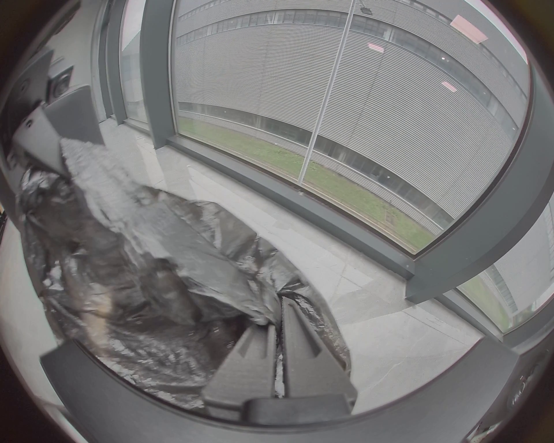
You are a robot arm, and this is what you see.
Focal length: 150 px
The surface at [370, 156] is at a depth of 0.364 m.
Looking through the camera, the surface at [343, 257] is about 0.459 m away.
Between the surface at [377, 162] and the surface at [237, 105], the one more in the foreground is the surface at [377, 162].
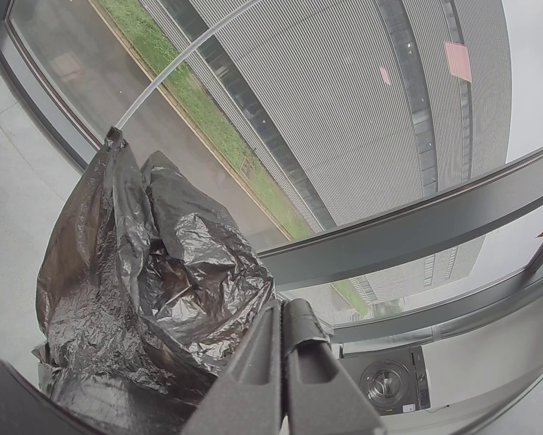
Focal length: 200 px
The surface at [204, 72] is at a depth of 0.375 m.
Looking through the camera, the surface at [133, 83] is about 0.389 m away.
Between the surface at [429, 113] and the surface at [227, 29], the one more in the foreground is the surface at [227, 29].
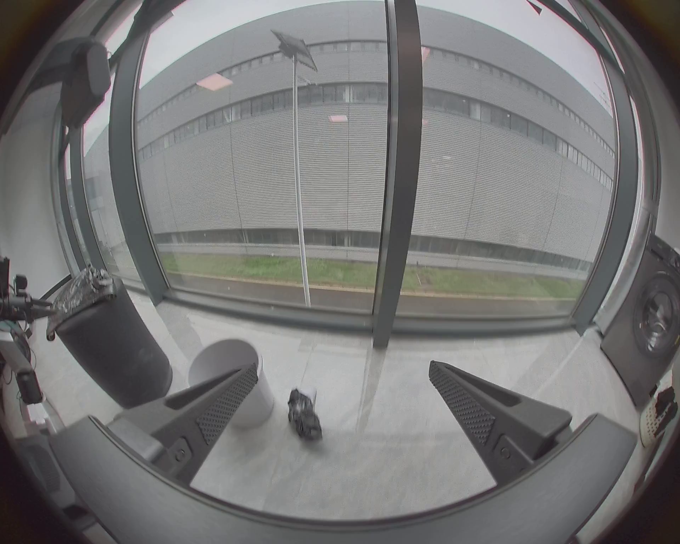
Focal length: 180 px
The surface at [311, 373] is at a depth of 0.660 m.
Looking through the camera, the surface at [281, 196] is about 0.674 m away.
Between the surface at [269, 284] and the surface at [369, 225], the one more in the foreground is the surface at [369, 225].
